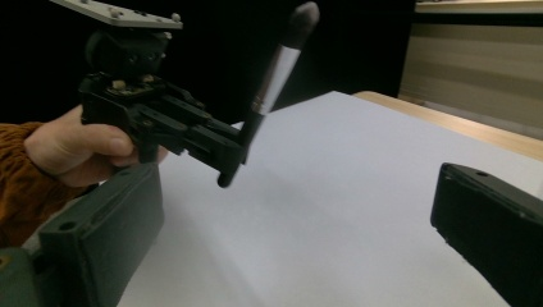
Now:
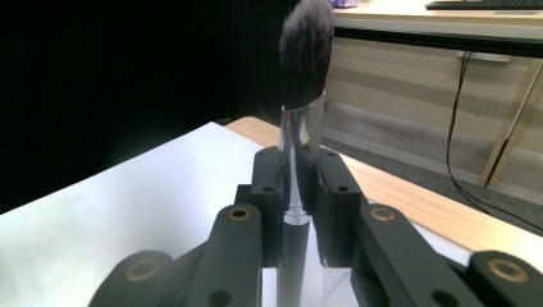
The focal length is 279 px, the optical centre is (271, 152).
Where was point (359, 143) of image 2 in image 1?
hidden
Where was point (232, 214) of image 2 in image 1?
on the gripper
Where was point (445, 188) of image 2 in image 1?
out of view
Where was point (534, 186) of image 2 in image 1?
out of view
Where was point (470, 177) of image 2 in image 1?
out of view
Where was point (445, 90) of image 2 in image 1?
out of view
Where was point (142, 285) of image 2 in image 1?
on the gripper
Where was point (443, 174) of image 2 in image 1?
out of view
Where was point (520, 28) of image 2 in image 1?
out of view
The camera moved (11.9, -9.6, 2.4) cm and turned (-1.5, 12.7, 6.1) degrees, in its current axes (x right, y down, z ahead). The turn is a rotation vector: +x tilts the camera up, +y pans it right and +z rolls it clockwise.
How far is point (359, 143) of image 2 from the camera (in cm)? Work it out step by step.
In image 1: hidden, so can't triangulate
Depth by eye ~ 171.8 cm
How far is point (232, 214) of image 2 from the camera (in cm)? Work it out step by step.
In image 1: it moves with the camera, so can't triangulate
Depth by eye ~ 7.0 cm
